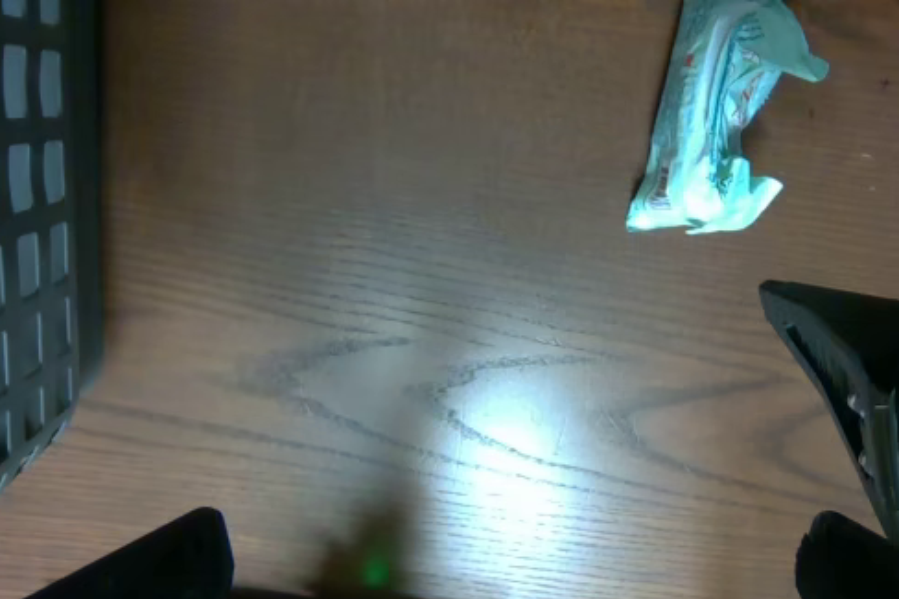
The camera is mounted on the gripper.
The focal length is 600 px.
Does reaching the teal packet at (741, 45) mean moving the hand left or right?
right
For the hand to aim right at the teal packet at (741, 45), up or down according to its camera?
up
How far past the fingertips, in the pointing direction, is the teal packet at (741, 45)? Use cm. Roughly is fine.
20
